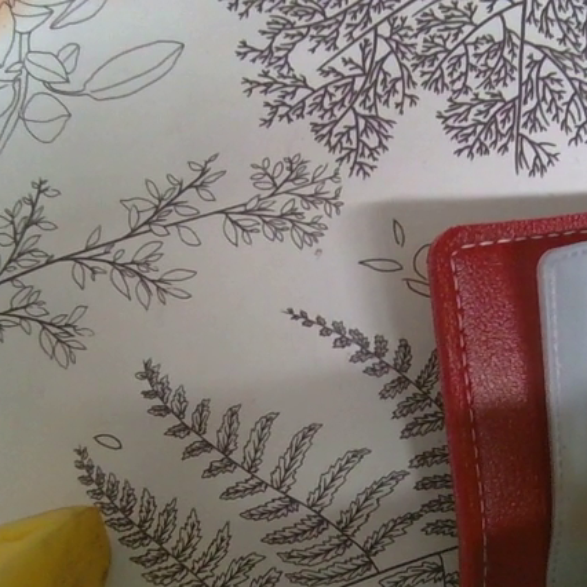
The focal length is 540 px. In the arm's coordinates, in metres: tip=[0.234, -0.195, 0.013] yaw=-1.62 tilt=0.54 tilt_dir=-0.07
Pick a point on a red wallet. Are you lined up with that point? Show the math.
Red wallet: at (484, 265)
Going straight down, the gripper lands at: (366, 523)
Error right in the image ~ 0.020 m
Error up in the image ~ 0.044 m
Image right, in the arm's axes = (cos(yaw), sin(yaw)) = (cos(-1.62), sin(-1.62)) = (-0.049, -0.999)
Image up, in the arm's axes = (-sin(yaw), cos(yaw)) = (0.999, -0.049)
Move = error right * image right + error up * image up = 0.020 * (-0.049, -0.999) + 0.044 * (0.999, -0.049) = (0.043, -0.022) m
Goal = tip + move = (0.234, -0.195) + (0.043, -0.022) = (0.277, -0.217) m
Distance to move = sqrt(0.043**2 + (-0.022)**2) = 0.048 m
Lined up (within 0.02 m)? 0.048 >= 0.02, so no
